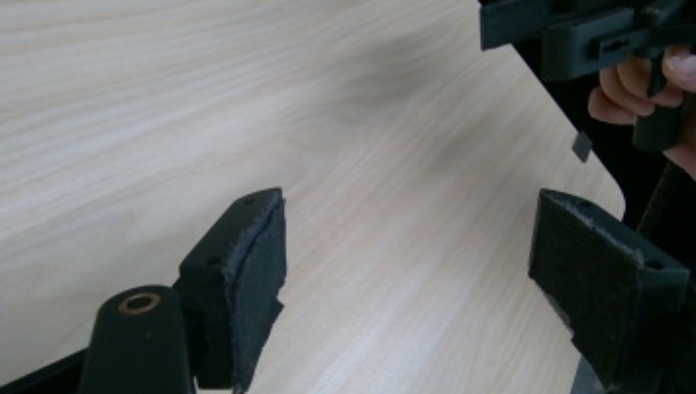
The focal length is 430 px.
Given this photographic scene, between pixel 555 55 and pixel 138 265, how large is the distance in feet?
0.661

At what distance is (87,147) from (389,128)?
180mm

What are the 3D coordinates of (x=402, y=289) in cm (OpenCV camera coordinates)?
(3.3, 5.4, 25.0)

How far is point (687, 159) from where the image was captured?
10.02 inches

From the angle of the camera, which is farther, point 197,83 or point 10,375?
point 197,83

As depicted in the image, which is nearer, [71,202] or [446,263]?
[71,202]

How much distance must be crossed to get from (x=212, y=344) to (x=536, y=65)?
51.2 cm

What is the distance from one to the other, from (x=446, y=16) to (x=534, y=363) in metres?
0.316

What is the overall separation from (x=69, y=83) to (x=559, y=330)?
13.37 inches

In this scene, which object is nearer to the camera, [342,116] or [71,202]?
[71,202]

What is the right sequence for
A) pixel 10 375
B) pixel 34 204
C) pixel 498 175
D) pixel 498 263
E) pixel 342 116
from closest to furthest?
pixel 10 375
pixel 34 204
pixel 342 116
pixel 498 263
pixel 498 175

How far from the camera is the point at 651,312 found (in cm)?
6.4

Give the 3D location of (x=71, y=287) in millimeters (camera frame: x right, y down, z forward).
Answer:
(-106, 35, 169)

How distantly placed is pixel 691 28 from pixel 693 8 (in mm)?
21

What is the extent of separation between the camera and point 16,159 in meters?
0.177

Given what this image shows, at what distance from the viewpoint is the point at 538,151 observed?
0.397m

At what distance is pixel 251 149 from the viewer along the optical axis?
0.234 m

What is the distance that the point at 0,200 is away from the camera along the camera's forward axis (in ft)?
0.553

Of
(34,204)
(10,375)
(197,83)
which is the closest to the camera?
(10,375)

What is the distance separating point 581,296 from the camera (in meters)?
0.079

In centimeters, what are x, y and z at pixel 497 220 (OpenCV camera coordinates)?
(11.5, 1.8, 32.2)

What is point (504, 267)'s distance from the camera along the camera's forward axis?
304 millimetres

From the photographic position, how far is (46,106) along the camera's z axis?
7.47 inches
